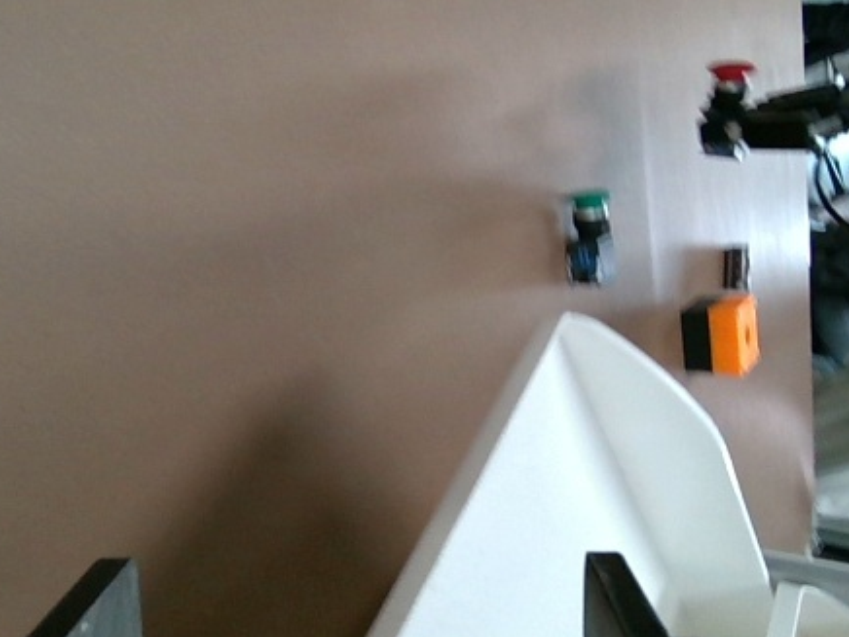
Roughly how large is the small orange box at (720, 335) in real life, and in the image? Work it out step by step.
Physical span ≈ 9.0 cm
Edges: (717, 296), (723, 372)
Span in pixels = sqrt((723 - 717)^2 + (372 - 296)^2) = 76 px
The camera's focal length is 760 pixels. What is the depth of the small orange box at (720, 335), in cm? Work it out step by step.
Depth = focal length * physical span / span in pixels = 760 * 9.0 / 76 = 90.0 cm
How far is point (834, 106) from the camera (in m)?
0.56
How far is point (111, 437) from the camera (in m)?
0.33
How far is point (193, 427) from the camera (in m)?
0.36
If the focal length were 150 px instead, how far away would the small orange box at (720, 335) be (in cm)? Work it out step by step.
Depth = focal length * physical span / span in pixels = 150 * 9.0 / 76 = 17.8 cm
